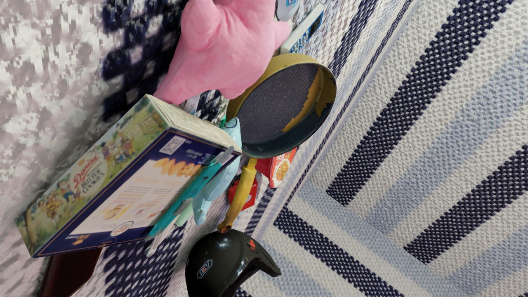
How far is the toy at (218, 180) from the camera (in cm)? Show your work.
Opposite edges: (238, 119), (197, 225)
True span across the view ~ 16.8 cm
Span in pixels = sqrt((238 - 197)**2 + (225 - 119)**2) = 114 px
Focal length ~ 380 px
Depth = focal length * true span / span in pixels = 380 * 16.8 / 114 = 56.0 cm
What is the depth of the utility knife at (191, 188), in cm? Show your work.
Opposite edges: (232, 145), (150, 239)
True span across the view ~ 14.7 cm
Span in pixels = sqrt((232 - 150)**2 + (239 - 145)**2) = 125 px
Depth = focal length * true span / span in pixels = 380 * 14.7 / 125 = 44.7 cm
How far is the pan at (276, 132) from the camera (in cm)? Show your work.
Opposite edges: (336, 89), (217, 225)
True span across the view ~ 31.3 cm
Span in pixels = sqrt((336 - 217)**2 + (225 - 89)**2) = 181 px
Depth = focal length * true span / span in pixels = 380 * 31.3 / 181 = 65.7 cm
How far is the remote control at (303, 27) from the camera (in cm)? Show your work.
Opposite edges: (323, 4), (281, 54)
True span across the view ~ 11.8 cm
Span in pixels = sqrt((323 - 281)**2 + (54 - 4)**2) = 65 px
Depth = focal length * true span / span in pixels = 380 * 11.8 / 65 = 69.0 cm
